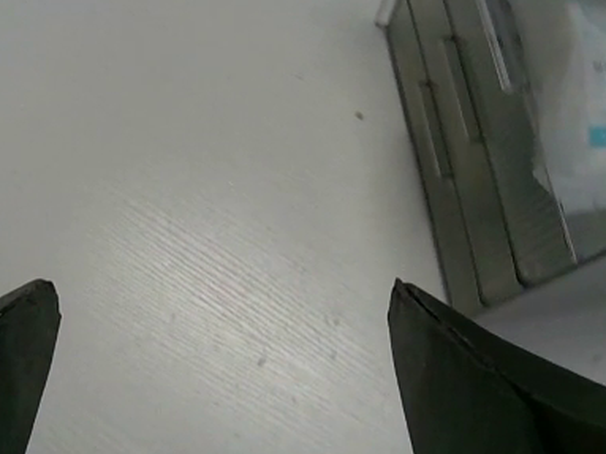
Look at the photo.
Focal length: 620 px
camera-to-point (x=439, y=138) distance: 399 millimetres
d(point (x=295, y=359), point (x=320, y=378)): 20 millimetres
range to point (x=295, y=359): 407 millimetres
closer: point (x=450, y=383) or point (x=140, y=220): Point (x=450, y=383)
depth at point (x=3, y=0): 472 millimetres
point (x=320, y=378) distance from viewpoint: 405 millimetres
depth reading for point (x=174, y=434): 382 millimetres
